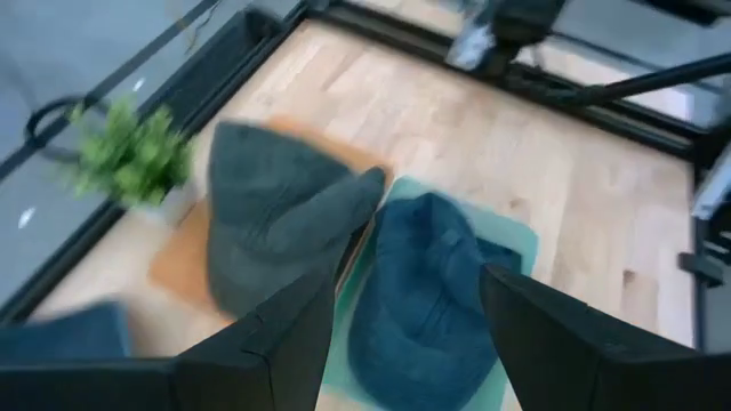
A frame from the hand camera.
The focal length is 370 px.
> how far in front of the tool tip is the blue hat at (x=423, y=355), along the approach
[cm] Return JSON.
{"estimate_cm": 20.3}
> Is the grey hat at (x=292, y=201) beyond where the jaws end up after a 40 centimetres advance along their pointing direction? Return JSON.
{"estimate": false}
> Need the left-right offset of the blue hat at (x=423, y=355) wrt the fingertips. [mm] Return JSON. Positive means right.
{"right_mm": 44}
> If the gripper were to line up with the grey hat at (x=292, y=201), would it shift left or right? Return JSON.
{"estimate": "left"}
